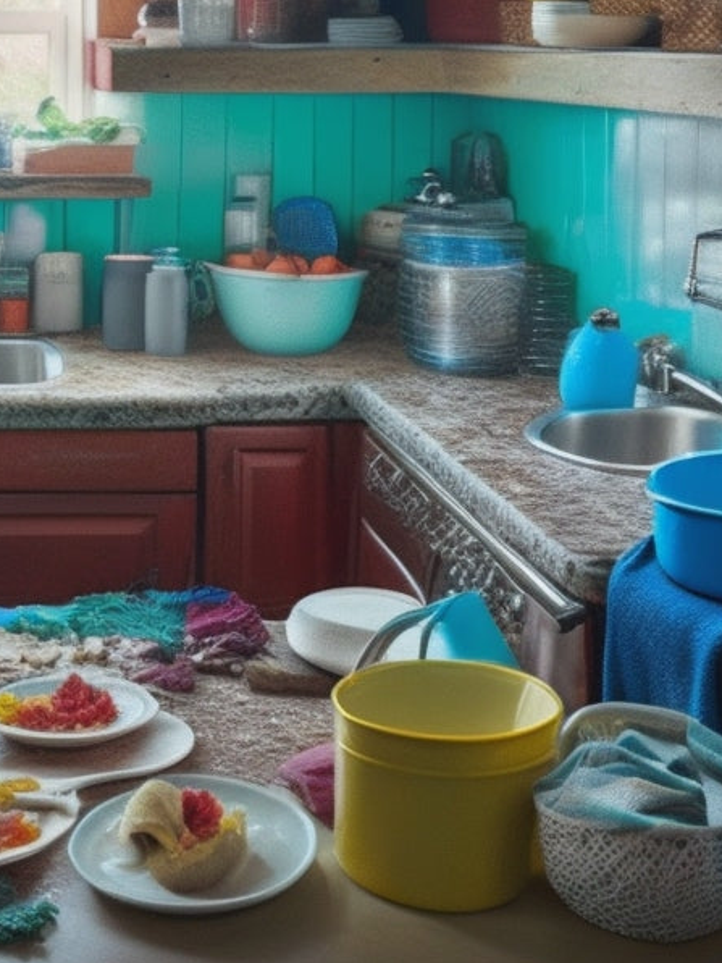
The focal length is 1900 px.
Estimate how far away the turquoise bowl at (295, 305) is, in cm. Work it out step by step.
Edges: (209, 276), (365, 282)
Physical size ≈ 34.5 cm
Size in pixels = sqrt((365 - 209)^2 + (282 - 276)^2) = 156 px
Distance from the camera = focal length * physical size / size in pixels = 1900 * 34.5 / 156 = 420.2 cm
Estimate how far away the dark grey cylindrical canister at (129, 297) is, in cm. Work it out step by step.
Edges: (128, 254), (120, 351)
Physical size ≈ 22.3 cm
Size in pixels = sqrt((128 - 120)^2 + (351 - 254)^2) = 97 px
Distance from the camera = focal length * physical size / size in pixels = 1900 * 22.3 / 97 = 436.8 cm
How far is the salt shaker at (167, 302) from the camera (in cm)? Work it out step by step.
Edges: (169, 248), (165, 357)
Physical size ≈ 24.5 cm
Size in pixels = sqrt((169 - 165)^2 + (357 - 248)^2) = 109 px
Distance from the camera = focal length * physical size / size in pixels = 1900 * 24.5 / 109 = 427.1 cm
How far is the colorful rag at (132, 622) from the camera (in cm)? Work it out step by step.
Edges: (17, 608), (218, 608)
Physical size ≈ 25.7 cm
Size in pixels = 218 - 17 = 201 px
Distance from the camera = focal length * physical size / size in pixels = 1900 * 25.7 / 201 = 242.9 cm
